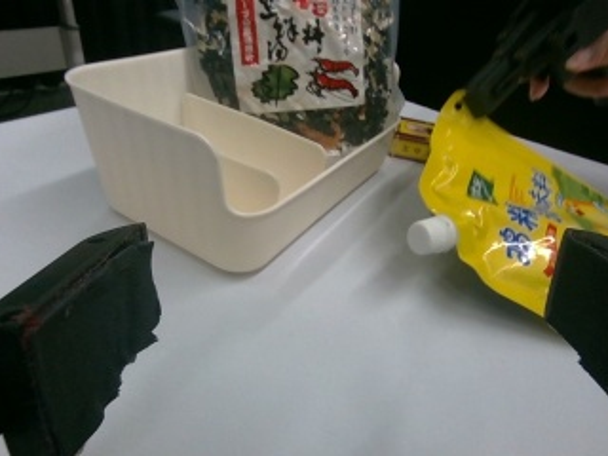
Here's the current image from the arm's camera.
Question: Which is closer to where the photo was taken from, the cream divided tray at pixel (185,162) or the upright seaweed bag at pixel (289,57)? Reply in plain English.
Answer: Pretty sure it's the cream divided tray.

Question: Is pixel (133,111) farther from the camera than pixel (82,183)? (Y/N)
Answer: N

Question: I need the actual distance from pixel (525,379) to pixel (173,179), not the on-screen one. Reply in plain English.
Answer: Around 21.3 centimetres.

Question: What's farther from the viewpoint: pixel (348,61) or pixel (173,179)? Reply in plain English.
Answer: Pixel (348,61).

Question: Assess if pixel (525,379) is at a larger distance from the camera than pixel (132,403). (Y/N)
Answer: Y

Question: Give me the direct distance from the upright seaweed bag at pixel (289,57) to the cream divided tray at pixel (185,162). Reply in plain English.
Answer: It's about 14.2 centimetres.

Question: Is pixel (500,257) at less than 10 centimetres from the camera? (Y/N)
Answer: N

Question: Could you tell me how far apart pixel (82,183) and pixel (133,111) really are? Reply in plain English.
Answer: I'd say 13.4 centimetres.

